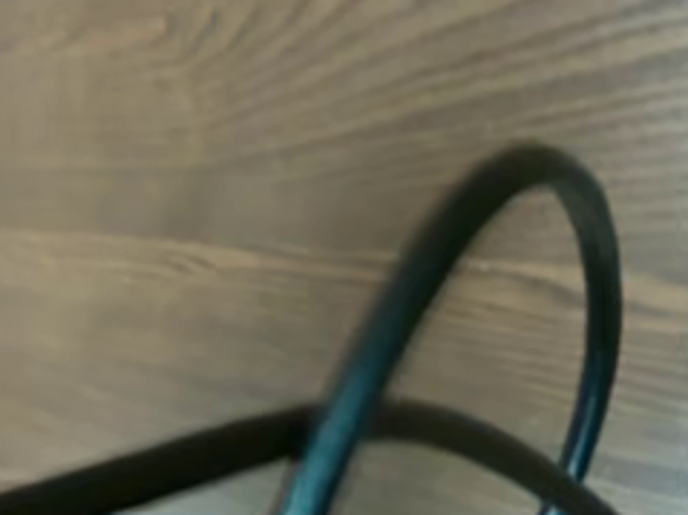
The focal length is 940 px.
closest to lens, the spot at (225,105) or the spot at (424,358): the spot at (424,358)
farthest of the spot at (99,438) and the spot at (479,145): the spot at (99,438)
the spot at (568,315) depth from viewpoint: 37.4 cm
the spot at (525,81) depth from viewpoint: 38.2 cm
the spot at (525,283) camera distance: 38.5 cm
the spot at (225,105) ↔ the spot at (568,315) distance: 21.2 cm
